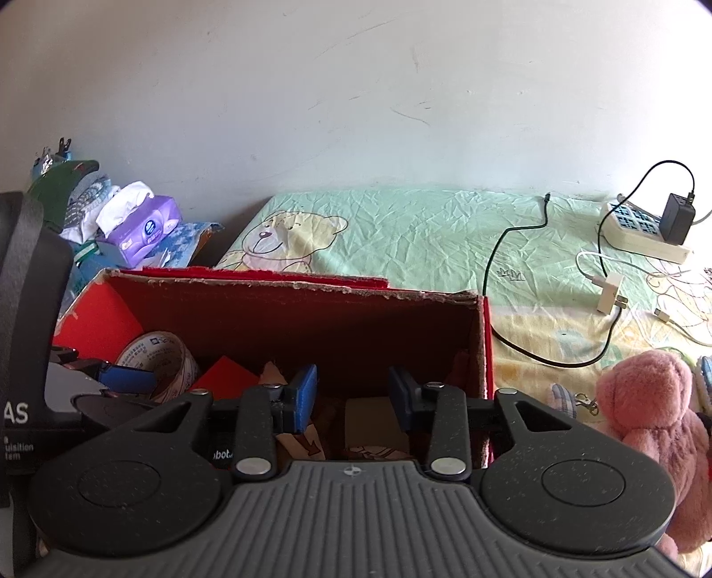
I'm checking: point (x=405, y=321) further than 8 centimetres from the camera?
yes
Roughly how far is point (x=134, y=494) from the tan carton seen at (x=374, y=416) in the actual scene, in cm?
19.5 centimetres
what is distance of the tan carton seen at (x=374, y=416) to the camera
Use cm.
22.1 centimetres
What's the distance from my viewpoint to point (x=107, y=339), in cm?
23.2 centimetres
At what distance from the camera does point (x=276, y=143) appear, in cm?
53.6 centimetres
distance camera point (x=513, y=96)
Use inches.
16.0 inches
